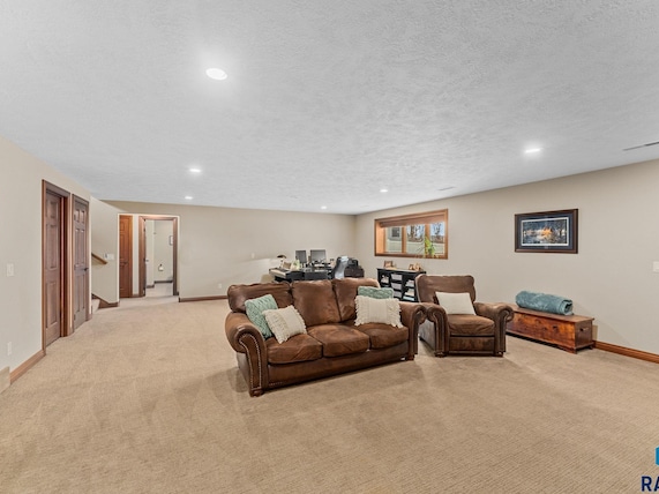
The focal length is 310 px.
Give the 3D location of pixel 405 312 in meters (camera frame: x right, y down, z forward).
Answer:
(0.90, 0.77, 3.67)

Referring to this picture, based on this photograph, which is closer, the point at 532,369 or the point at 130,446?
the point at 130,446

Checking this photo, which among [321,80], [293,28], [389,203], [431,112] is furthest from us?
[389,203]

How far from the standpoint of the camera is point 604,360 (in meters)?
3.67

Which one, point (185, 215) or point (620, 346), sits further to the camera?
point (185, 215)

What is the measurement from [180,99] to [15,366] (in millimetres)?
3177

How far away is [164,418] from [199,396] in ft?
1.19

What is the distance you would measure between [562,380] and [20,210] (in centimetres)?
578

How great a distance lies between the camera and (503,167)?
3.95 metres

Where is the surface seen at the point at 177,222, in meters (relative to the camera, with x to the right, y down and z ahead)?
(-3.78, -0.62, 7.56)

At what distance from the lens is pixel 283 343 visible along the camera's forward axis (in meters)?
2.94

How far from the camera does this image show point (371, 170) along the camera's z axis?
160 inches

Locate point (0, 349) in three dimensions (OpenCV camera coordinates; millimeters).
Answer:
(-3029, 940, 2775)

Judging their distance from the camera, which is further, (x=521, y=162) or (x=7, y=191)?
(x=521, y=162)

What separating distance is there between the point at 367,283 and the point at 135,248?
6.69m

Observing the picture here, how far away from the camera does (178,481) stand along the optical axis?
1745 mm

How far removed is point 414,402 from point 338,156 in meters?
2.56

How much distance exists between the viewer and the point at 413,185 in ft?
16.4

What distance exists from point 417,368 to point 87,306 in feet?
18.5

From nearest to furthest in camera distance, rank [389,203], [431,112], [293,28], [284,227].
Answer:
[293,28], [431,112], [389,203], [284,227]

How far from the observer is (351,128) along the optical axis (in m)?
2.68

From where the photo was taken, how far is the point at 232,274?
25.5 feet

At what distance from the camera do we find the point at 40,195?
11.8ft
